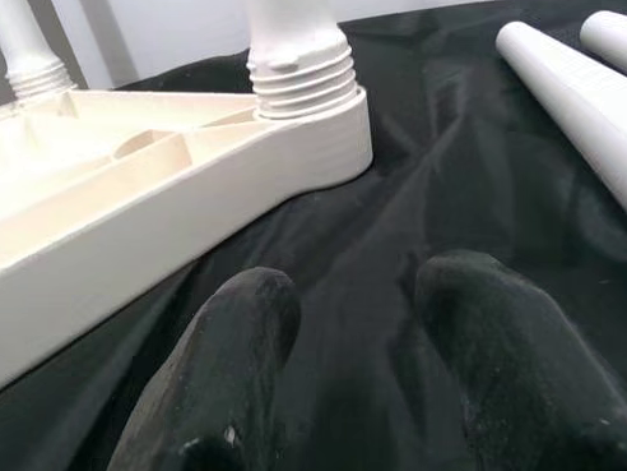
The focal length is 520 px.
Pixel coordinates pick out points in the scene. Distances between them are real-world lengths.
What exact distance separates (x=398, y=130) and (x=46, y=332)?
18.9cm

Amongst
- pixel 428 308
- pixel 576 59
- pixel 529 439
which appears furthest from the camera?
pixel 576 59

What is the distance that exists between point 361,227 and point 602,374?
0.146 metres

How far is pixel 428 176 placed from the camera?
0.221 m

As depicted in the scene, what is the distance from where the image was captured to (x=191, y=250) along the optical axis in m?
0.205

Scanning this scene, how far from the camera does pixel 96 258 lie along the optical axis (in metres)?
0.173

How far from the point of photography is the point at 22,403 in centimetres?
15.5

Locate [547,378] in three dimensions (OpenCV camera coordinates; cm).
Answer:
(2.8, 1.7, 6.1)

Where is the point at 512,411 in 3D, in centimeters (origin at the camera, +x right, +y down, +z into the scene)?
(2.6, 2.3, 6.7)

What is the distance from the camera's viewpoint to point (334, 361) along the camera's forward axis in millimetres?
142

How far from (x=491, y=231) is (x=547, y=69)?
11.7 cm

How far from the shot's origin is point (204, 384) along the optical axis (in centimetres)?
6.2

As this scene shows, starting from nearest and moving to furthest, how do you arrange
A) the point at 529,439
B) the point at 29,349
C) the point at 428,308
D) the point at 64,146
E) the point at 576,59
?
1. the point at 529,439
2. the point at 428,308
3. the point at 29,349
4. the point at 576,59
5. the point at 64,146

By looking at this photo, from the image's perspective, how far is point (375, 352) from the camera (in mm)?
142

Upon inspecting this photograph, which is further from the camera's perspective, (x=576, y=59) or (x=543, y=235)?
(x=576, y=59)

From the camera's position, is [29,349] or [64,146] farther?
[64,146]

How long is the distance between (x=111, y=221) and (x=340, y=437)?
0.348 ft

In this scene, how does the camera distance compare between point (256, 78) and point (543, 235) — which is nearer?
point (543, 235)

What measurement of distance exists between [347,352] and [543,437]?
0.282ft

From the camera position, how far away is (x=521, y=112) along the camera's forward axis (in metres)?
0.257

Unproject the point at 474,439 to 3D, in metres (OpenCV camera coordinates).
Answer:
(0.026, 0.033, 0.083)

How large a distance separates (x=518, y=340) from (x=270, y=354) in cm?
3.4

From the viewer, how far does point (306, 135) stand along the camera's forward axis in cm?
23.9
